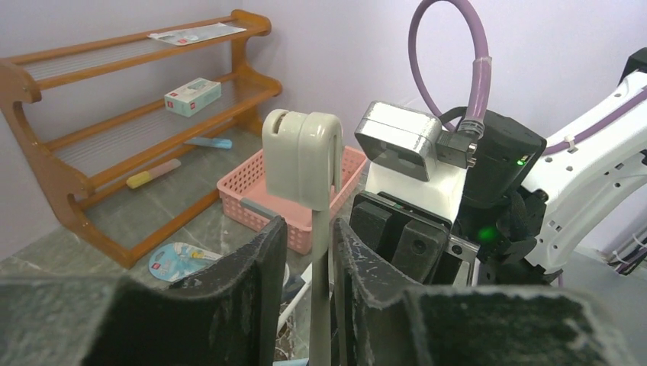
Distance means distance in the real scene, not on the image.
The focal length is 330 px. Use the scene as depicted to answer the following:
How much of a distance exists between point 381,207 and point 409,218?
0.02m

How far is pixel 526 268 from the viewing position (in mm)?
482

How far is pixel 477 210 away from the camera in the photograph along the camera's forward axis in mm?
271

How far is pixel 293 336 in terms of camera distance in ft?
1.61

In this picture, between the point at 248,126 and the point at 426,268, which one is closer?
the point at 426,268

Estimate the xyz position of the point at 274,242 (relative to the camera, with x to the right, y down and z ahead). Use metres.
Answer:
(-0.016, 0.019, 0.110)

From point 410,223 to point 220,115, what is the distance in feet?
1.86

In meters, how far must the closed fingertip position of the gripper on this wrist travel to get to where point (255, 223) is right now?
0.49

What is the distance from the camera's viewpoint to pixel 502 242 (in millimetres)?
281

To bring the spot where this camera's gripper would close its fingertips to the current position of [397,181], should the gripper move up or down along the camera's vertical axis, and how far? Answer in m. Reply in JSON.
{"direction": "up", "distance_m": 0.020}

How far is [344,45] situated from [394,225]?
65.4 centimetres

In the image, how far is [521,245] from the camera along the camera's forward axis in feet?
0.94

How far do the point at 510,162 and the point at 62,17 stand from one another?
617 millimetres

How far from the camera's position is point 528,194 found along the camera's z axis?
0.30 metres

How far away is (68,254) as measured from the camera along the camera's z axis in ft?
1.79

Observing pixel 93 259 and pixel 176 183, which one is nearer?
pixel 93 259

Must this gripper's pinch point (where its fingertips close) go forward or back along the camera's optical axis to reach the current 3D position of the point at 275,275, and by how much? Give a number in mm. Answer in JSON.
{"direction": "back", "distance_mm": 47}

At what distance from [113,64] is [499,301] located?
569mm

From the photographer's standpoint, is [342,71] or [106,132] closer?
[106,132]

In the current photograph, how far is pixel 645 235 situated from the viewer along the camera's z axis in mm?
654

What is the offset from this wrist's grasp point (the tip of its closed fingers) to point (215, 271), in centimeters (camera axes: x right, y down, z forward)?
(-2.2, 0.5, -6.5)

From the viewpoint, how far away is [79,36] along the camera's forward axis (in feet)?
1.67

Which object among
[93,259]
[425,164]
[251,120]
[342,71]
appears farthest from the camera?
[251,120]

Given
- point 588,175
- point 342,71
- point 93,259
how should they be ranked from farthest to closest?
point 342,71
point 93,259
point 588,175

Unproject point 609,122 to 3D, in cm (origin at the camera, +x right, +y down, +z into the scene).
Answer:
(27.1, -5.9, 30.8)

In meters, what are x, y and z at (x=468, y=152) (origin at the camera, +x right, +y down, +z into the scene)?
(0.072, -0.016, 0.162)

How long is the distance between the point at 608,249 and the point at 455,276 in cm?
76.0
